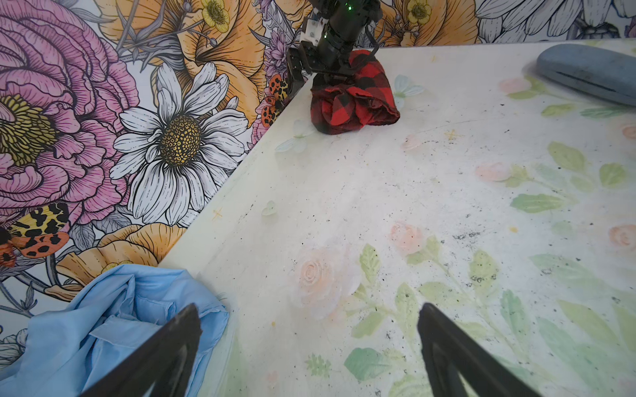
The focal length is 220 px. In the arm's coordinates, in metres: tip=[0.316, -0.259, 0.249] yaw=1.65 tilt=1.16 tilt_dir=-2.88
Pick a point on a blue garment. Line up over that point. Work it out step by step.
Blue garment: pixel (80, 339)
Spot straight below the gripper: (383, 356)
Error right in the image ≈ -0.380 m
Error up in the image ≈ 0.022 m
Image right, in the arm's axes = (cos(yaw), sin(yaw)) = (cos(1.65), sin(1.65)) = (-0.079, 0.997)
Image up, in the arm's axes = (-sin(yaw), cos(yaw)) = (-0.997, -0.079)
Move = error right × image right + error up × image up = -0.380 × (-0.079, 0.997) + 0.022 × (-0.997, -0.079) = (0.008, -0.381) m
Goal = tip + move = (0.316, -0.259) + (0.008, -0.381) = (0.324, -0.640) m
Length of the move = √(0.008² + (-0.381)²) = 0.381 m
Lined up to begin with (within 0.02 m)? 0.381 ≥ 0.02, so no
